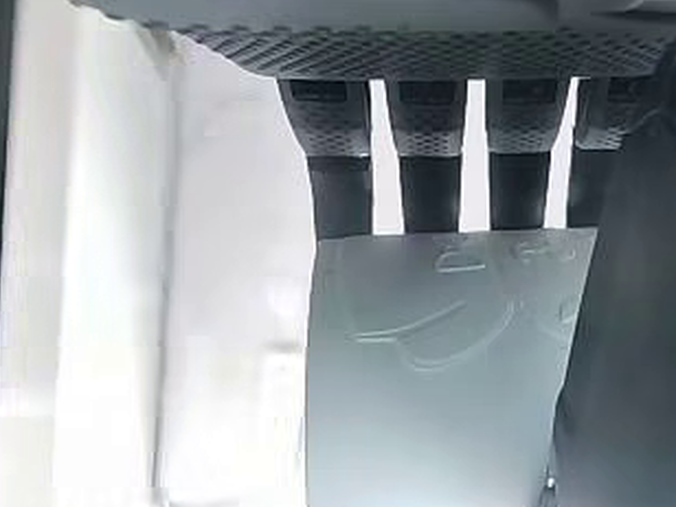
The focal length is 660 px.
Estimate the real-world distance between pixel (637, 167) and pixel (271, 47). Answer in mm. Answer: 54
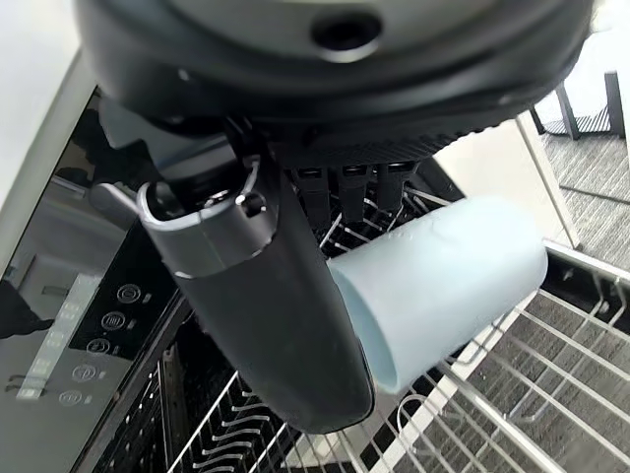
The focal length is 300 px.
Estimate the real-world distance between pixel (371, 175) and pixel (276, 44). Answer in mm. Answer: 89
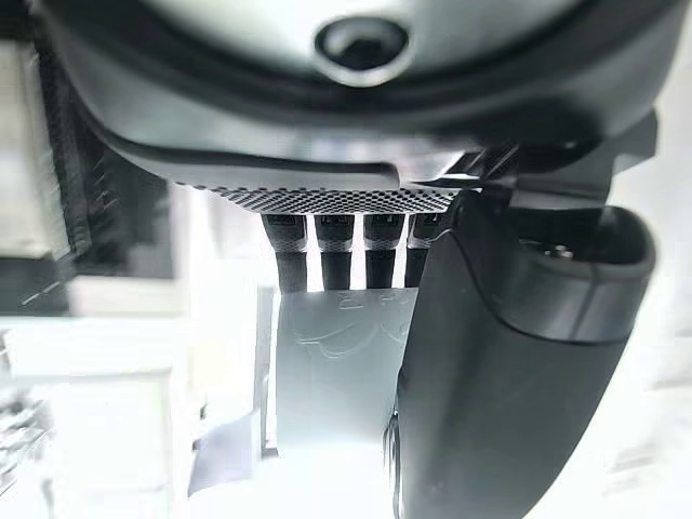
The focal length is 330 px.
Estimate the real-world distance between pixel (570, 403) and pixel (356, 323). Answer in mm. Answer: 79
